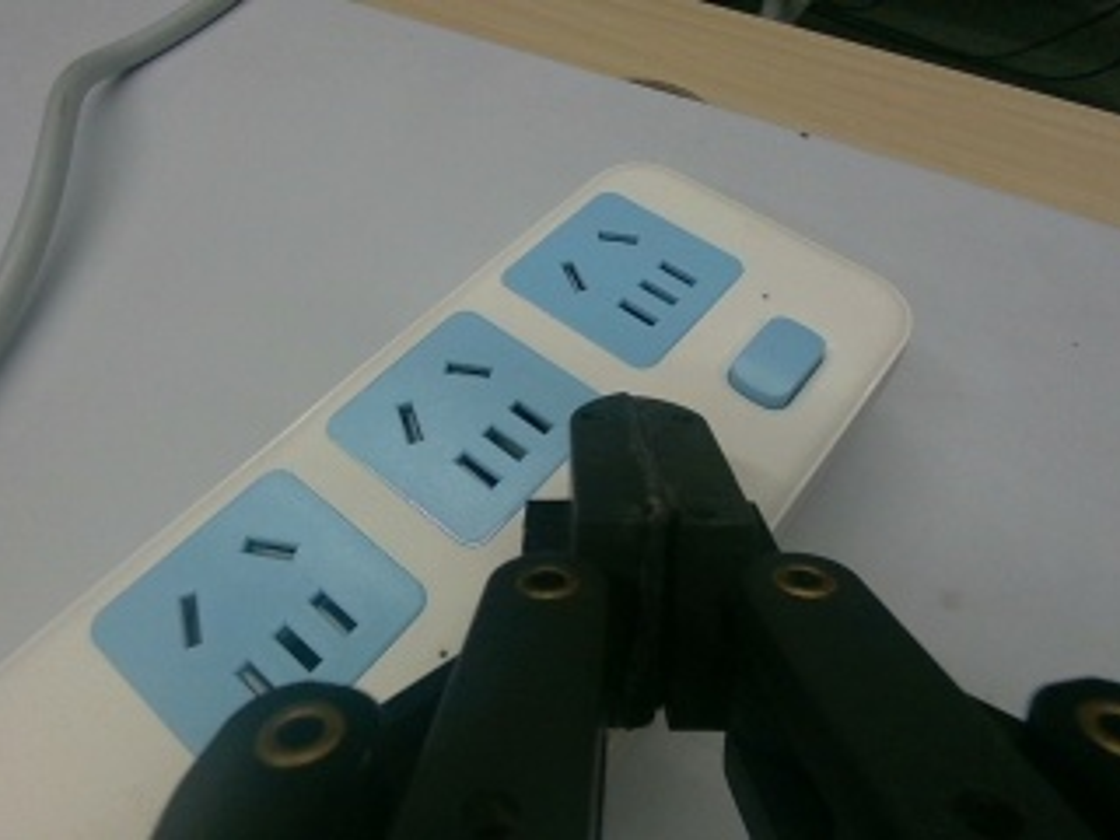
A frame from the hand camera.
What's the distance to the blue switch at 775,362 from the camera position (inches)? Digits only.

5.1

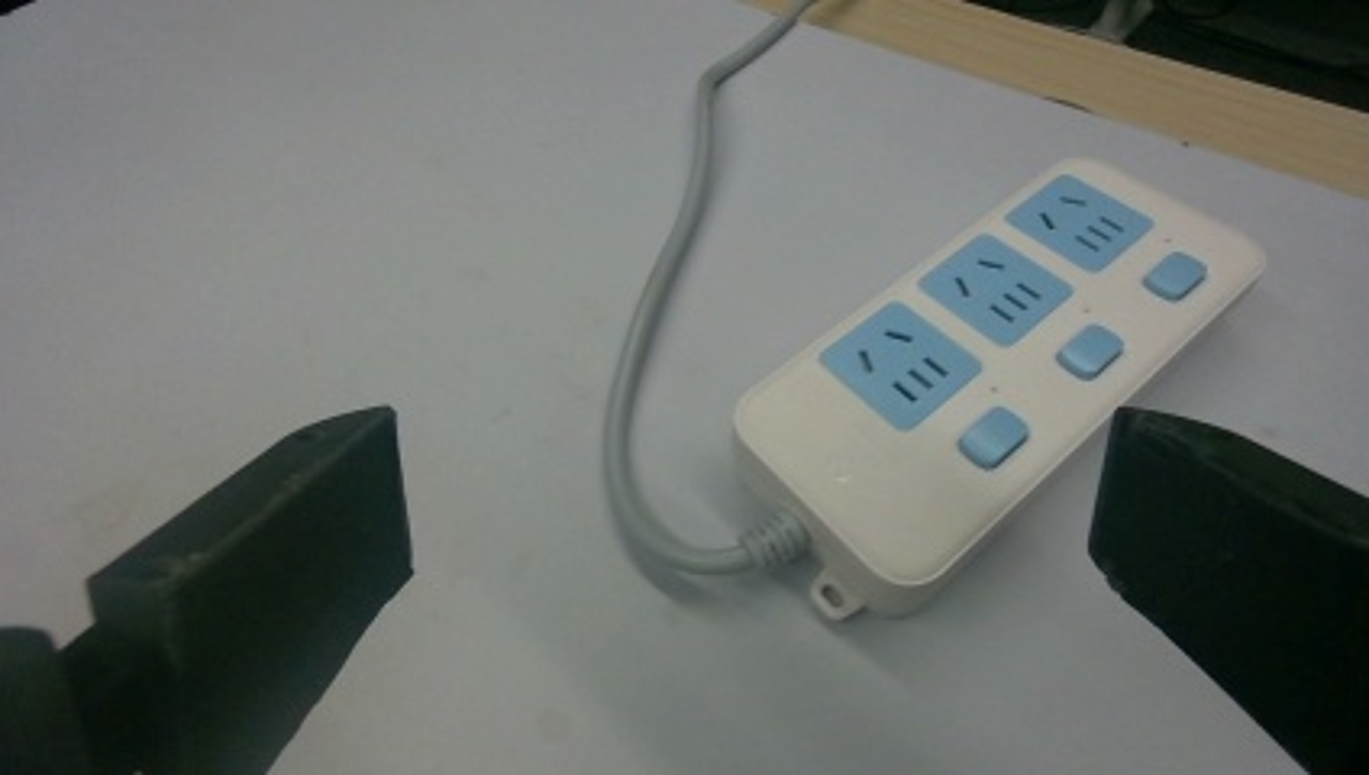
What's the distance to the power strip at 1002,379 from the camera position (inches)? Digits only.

7.7

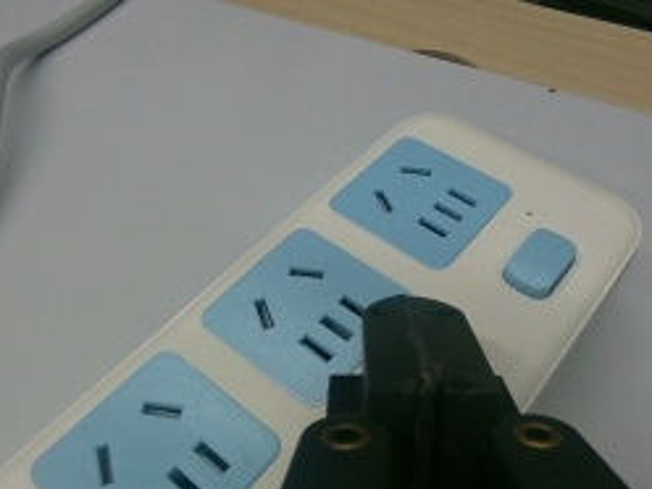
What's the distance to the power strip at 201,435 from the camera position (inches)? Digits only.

4.2

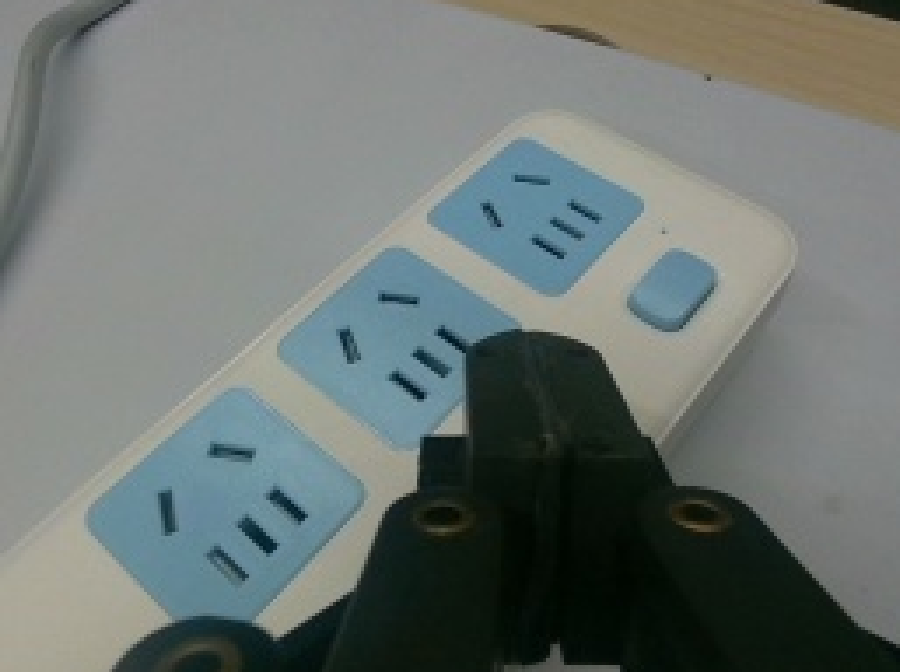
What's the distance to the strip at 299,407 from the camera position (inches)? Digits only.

5.3

